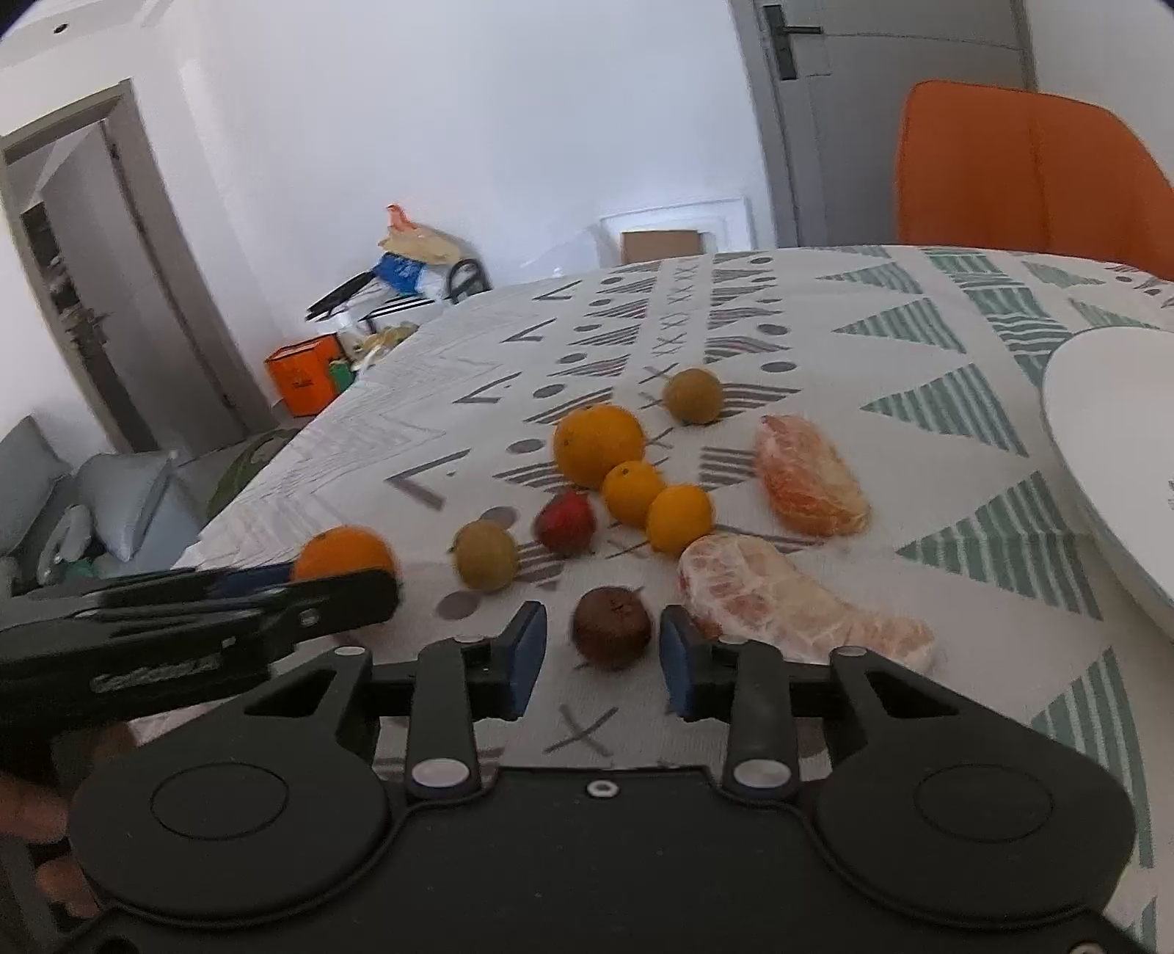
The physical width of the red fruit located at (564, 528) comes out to 2.3 cm.
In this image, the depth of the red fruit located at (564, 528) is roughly 20.0 cm.
